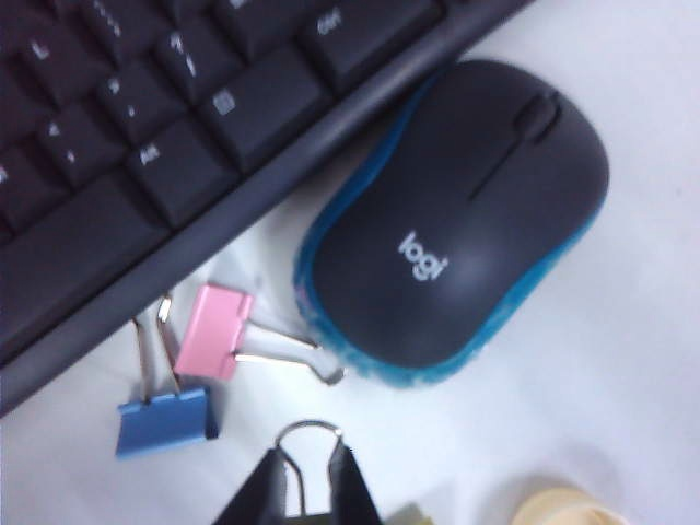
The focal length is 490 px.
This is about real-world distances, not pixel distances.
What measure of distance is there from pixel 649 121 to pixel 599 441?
0.318 feet

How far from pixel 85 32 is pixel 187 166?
4.3cm

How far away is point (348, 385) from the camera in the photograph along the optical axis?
0.147 meters

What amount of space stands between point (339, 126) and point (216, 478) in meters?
0.107

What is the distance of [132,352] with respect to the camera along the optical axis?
14.7cm

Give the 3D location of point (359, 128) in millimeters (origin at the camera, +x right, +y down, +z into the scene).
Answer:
(0, -37, 135)

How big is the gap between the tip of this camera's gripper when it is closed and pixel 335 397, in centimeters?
5.2

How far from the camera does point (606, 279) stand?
149 millimetres

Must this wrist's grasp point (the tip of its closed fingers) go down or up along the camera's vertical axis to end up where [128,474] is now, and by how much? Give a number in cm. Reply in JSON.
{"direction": "down", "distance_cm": 2.3}

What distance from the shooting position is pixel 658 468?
14.5 cm

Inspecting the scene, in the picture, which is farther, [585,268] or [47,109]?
[585,268]

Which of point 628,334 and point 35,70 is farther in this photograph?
point 628,334

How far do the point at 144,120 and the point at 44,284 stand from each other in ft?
0.164

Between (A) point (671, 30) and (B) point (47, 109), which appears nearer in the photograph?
(B) point (47, 109)

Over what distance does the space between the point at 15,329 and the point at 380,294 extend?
9.6 centimetres

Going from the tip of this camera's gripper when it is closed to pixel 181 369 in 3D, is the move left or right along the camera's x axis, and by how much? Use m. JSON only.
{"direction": "left", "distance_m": 0.040}

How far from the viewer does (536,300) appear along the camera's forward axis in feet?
0.487

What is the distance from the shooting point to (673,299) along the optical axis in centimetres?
14.8

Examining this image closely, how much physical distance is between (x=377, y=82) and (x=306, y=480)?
11.4cm

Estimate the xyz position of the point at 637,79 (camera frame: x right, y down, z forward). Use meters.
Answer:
(0.085, -0.057, 0.153)

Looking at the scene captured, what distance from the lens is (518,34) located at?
6.07 inches

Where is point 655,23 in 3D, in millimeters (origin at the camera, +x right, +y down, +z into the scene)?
(92, -75, 154)

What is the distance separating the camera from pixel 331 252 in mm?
119

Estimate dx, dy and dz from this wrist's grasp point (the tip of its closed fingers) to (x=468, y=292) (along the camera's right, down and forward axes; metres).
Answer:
(0.034, -0.031, 0.019)

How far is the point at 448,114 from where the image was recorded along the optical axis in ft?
0.404
